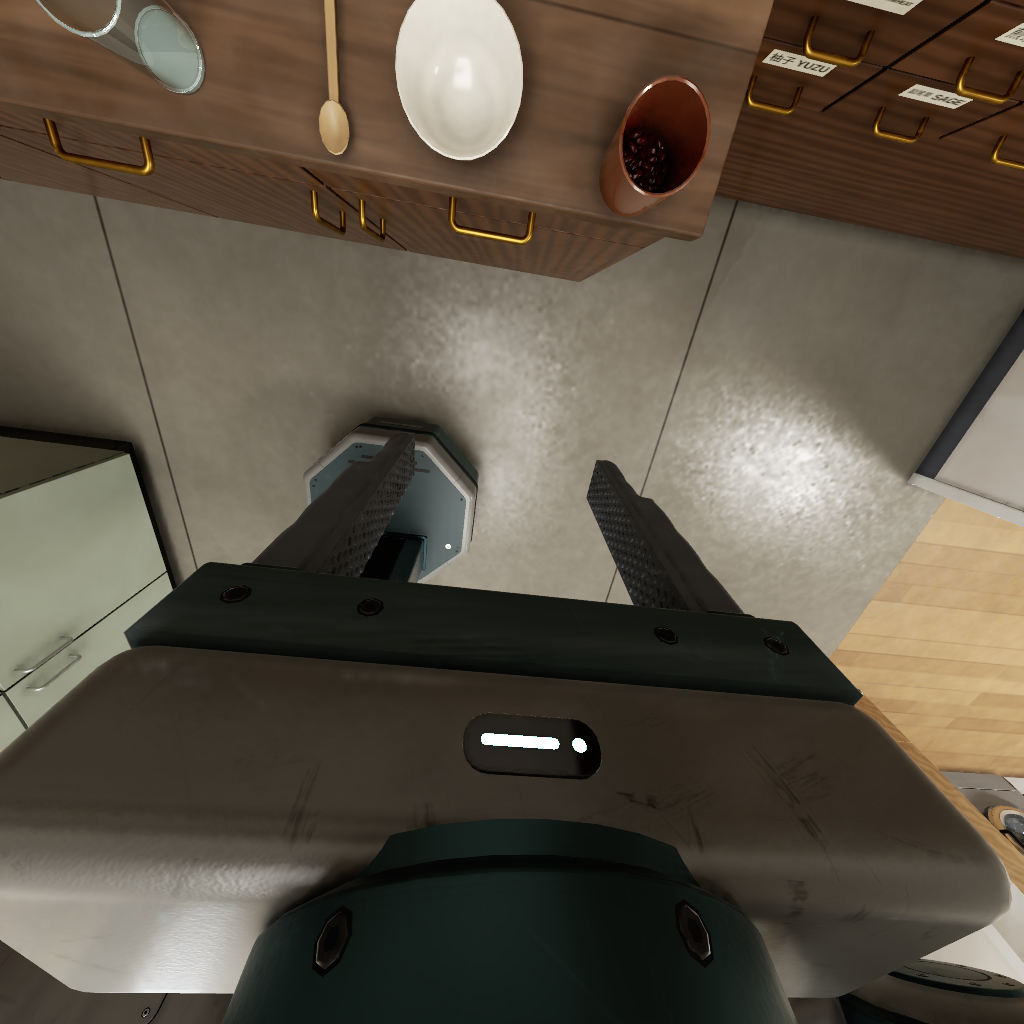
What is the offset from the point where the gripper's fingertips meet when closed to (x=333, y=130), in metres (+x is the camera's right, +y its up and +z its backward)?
(-0.179, 0.366, -0.177)

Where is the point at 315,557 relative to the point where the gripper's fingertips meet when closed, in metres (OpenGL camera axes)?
(-0.047, -0.036, 0.109)

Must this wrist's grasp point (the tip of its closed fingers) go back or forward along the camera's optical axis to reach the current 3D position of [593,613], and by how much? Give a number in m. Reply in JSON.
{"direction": "back", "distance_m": 0.128}

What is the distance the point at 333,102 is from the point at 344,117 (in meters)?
0.013

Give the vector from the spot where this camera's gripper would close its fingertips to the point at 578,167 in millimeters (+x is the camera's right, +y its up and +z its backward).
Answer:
(76, 347, -197)

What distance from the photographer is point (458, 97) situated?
1.224ft

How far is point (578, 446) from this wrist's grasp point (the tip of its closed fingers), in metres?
1.263

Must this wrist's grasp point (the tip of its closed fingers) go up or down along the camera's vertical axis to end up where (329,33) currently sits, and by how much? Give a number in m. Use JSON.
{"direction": "up", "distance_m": 0.423}

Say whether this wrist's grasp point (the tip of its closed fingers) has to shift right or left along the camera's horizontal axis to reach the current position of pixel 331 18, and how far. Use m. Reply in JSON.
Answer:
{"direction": "left", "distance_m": 0.163}

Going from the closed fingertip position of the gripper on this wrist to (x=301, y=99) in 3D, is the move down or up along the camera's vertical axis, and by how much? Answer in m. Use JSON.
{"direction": "up", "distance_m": 0.388}

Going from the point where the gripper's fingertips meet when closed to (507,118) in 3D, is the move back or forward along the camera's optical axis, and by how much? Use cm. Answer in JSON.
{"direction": "forward", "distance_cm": 15.3}

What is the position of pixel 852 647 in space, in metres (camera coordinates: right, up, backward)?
(1.773, -0.705, -1.950)

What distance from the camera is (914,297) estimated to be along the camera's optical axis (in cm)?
122.9

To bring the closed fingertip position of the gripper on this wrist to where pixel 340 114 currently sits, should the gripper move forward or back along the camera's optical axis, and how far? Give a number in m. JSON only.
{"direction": "forward", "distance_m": 0.168}

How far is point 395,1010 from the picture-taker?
0.091 feet

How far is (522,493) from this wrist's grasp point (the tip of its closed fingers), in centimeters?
129.8

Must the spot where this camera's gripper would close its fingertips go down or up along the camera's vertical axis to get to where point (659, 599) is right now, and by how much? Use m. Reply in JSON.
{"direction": "down", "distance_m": 0.052}

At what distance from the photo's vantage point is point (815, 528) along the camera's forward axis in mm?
1617

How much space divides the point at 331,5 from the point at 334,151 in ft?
0.338
